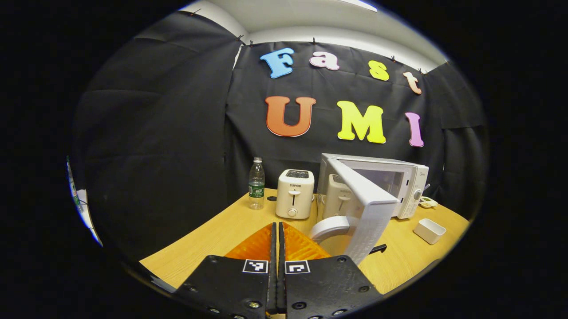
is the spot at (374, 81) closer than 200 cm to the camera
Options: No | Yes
Yes
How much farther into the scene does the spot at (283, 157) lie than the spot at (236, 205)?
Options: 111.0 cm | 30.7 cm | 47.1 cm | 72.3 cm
30.7 cm
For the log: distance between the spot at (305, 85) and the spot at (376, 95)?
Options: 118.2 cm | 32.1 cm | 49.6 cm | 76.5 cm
49.6 cm
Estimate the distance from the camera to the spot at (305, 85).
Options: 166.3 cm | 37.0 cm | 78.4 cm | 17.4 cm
78.4 cm
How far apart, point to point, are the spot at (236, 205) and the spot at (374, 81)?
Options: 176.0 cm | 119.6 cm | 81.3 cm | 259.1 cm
119.6 cm
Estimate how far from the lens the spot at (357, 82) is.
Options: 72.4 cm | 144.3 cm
72.4 cm
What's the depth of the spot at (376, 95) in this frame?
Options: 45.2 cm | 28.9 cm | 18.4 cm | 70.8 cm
70.8 cm
